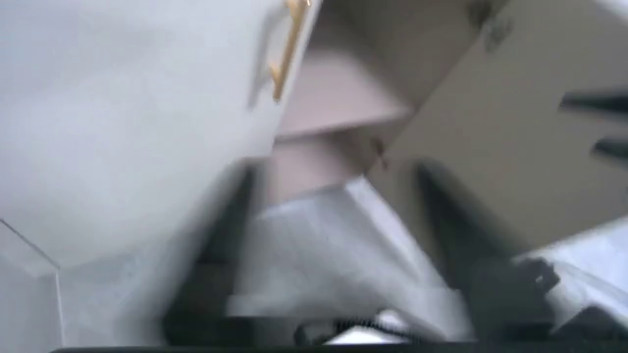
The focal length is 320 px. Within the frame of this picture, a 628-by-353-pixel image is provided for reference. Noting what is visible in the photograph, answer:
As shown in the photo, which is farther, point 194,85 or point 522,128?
point 522,128

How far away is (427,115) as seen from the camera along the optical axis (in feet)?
2.375

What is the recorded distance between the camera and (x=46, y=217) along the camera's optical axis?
0.449 m

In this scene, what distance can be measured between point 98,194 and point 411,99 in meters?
0.650

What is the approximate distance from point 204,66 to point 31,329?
54.8 cm

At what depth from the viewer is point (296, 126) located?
60.8 centimetres

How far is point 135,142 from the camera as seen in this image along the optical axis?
0.404 metres

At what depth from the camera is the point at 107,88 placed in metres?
0.319

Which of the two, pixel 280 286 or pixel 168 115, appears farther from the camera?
pixel 280 286

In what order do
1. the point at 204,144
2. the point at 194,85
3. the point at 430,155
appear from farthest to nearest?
the point at 430,155 → the point at 204,144 → the point at 194,85

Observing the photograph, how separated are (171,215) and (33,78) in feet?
1.239

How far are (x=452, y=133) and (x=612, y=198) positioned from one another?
0.287m

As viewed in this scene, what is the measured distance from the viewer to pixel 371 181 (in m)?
0.942

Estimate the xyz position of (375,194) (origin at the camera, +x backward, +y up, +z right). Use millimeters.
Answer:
(-1091, -49, 207)

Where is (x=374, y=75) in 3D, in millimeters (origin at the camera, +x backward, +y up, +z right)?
(-769, 253, 144)

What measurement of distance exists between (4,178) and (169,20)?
26.5cm

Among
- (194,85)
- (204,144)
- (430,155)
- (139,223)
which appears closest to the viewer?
(194,85)

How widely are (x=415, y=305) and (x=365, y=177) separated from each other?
1.338 ft

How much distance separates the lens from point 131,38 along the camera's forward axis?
28.8cm

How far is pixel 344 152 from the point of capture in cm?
96.2

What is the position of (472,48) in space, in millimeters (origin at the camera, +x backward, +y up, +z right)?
(-601, 248, 297)

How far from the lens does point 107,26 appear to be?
27.0cm

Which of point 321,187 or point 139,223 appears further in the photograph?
point 321,187
